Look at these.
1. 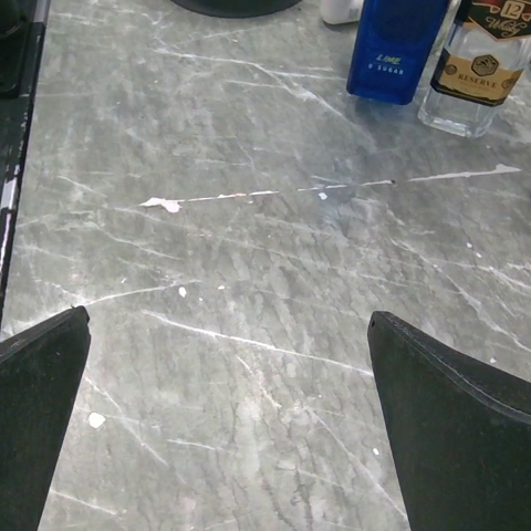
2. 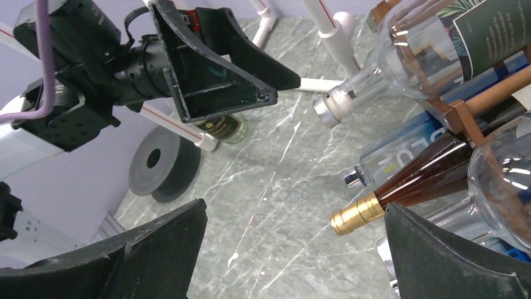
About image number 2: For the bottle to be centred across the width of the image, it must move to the left.
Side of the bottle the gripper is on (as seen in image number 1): left
